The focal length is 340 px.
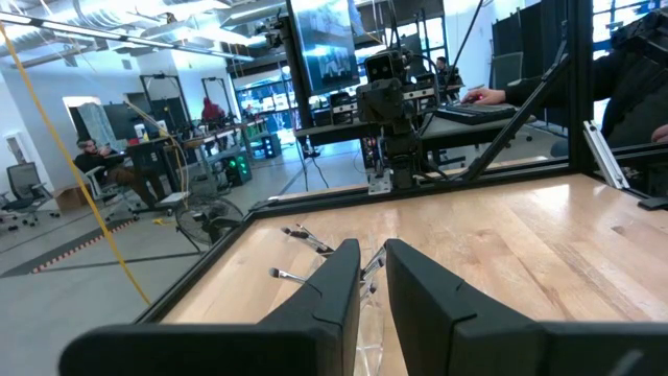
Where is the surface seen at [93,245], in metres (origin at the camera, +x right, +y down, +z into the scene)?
(-2.597, 0.582, 3.572)

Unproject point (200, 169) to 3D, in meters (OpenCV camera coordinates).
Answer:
(-1.823, -0.291, 4.526)

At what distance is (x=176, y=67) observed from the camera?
16.818 ft

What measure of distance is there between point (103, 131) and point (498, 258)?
479.8 cm

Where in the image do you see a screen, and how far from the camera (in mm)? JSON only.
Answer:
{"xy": [325, 52], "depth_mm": 1250}

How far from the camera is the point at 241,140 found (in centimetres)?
514.6

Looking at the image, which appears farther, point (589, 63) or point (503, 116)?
point (503, 116)

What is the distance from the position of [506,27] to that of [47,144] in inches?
256.21

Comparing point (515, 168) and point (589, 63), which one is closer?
point (589, 63)

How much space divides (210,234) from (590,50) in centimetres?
247.0

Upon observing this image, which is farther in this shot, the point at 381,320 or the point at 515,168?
the point at 515,168

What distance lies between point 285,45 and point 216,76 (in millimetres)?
4652

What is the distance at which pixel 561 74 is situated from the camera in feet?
2.153

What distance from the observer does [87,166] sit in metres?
4.211

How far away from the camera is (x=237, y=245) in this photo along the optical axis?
0.700m

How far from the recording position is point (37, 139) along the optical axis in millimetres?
4834

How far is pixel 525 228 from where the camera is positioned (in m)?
0.526

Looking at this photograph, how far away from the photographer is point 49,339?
6.572 ft
